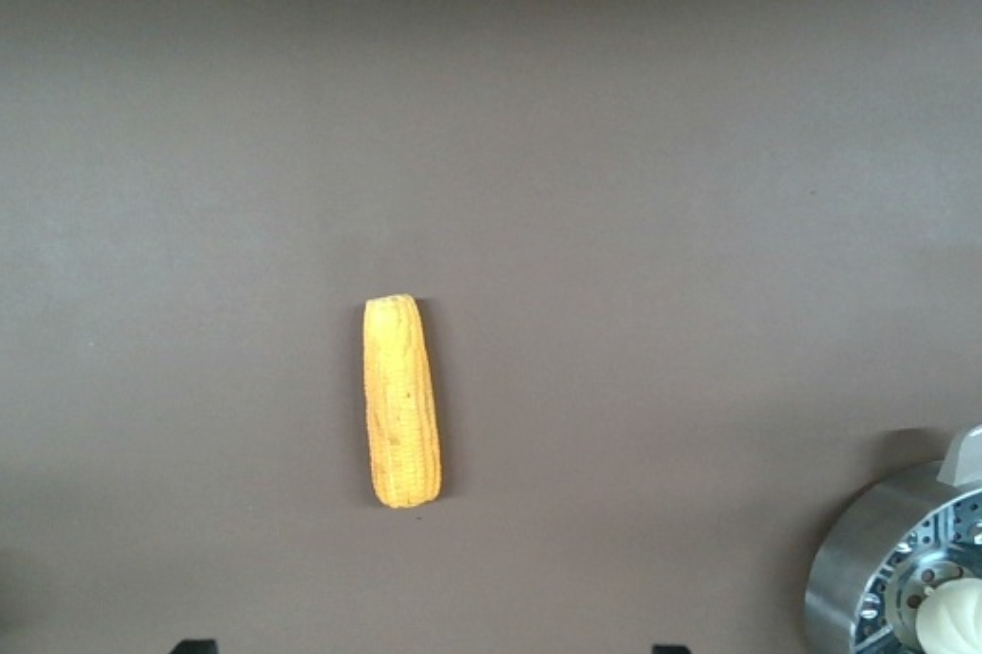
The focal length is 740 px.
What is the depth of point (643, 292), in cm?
56.4
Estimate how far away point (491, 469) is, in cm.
57.9
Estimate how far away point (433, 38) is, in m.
0.536
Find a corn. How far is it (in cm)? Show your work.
Pixel: (402, 431)
Endpoints: (389, 295), (410, 505)
Size in the image = √((410 - 389)² + (505 - 295)²) = 211 px
Real size ≈ 15.4 cm
Depth = focal length × real size / size in the image = 740 × 15.4 / 211 = 54.0 cm
